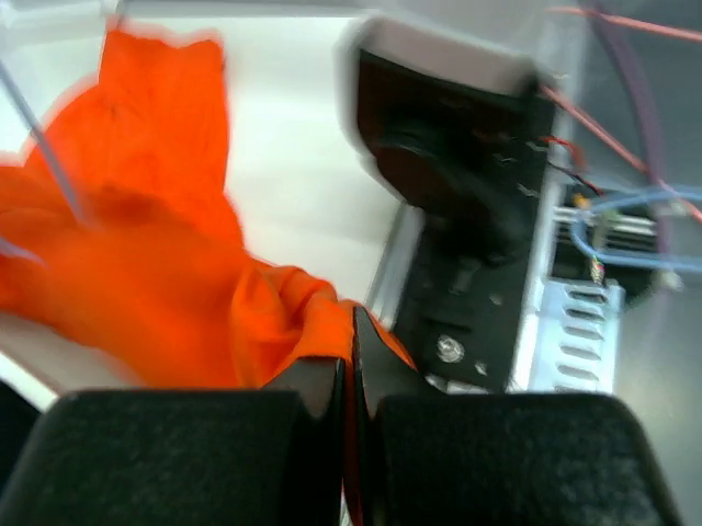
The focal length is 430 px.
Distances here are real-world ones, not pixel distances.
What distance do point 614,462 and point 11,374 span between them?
0.823 ft

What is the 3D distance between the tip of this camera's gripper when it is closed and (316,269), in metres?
0.142

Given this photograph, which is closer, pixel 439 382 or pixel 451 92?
pixel 451 92

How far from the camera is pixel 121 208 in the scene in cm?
29.6

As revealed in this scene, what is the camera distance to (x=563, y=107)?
0.954 ft

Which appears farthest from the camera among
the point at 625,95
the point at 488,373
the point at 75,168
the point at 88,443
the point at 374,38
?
the point at 75,168

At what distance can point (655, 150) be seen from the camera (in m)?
0.262

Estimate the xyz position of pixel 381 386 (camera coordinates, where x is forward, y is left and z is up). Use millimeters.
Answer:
(82, -5, -23)

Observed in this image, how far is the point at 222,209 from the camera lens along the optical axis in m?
0.318

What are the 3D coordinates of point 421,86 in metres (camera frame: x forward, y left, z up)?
(0.144, -0.023, 0.061)

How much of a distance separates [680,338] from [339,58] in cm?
32.0

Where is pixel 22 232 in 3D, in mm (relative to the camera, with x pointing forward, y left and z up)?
(272, 213, 22)

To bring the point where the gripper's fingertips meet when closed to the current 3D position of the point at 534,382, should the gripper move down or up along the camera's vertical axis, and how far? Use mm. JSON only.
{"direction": "down", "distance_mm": 44}

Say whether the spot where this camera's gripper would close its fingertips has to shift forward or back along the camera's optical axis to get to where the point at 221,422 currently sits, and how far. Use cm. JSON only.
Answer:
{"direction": "back", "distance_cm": 11.6}

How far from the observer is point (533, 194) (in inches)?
8.73

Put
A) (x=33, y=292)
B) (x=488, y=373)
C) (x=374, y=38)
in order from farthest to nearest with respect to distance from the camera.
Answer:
(x=33, y=292)
(x=488, y=373)
(x=374, y=38)

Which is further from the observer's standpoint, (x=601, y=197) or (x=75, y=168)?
(x=75, y=168)

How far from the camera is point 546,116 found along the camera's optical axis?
28.9cm

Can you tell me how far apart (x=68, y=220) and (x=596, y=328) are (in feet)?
1.104

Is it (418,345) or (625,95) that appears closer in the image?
(418,345)

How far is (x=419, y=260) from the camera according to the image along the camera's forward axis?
0.262 meters

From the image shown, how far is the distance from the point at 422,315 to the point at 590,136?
16.5 centimetres

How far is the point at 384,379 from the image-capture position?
0.280ft

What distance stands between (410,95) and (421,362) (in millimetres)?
143

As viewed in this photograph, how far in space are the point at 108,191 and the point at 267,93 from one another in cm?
15.3

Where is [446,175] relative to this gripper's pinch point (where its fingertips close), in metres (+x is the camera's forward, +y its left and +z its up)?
(0.017, -0.038, 0.053)

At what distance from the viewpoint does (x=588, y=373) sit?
223 millimetres
